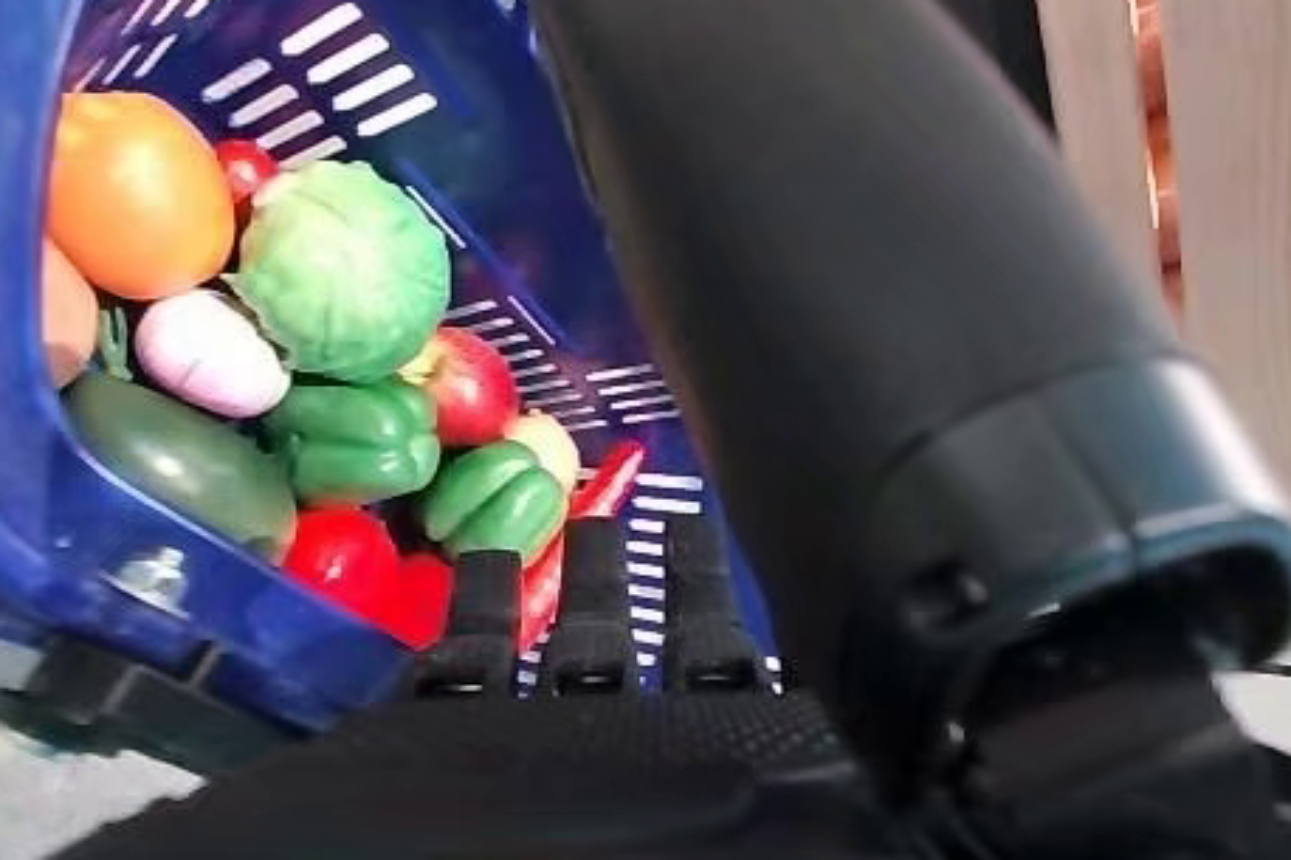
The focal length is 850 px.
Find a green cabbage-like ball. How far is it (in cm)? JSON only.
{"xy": [342, 277], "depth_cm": 37.6}
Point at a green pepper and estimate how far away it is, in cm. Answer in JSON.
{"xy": [356, 446], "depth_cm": 42.3}
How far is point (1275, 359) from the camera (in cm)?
41.7
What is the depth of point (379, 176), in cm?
42.1
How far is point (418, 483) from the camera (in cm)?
44.8
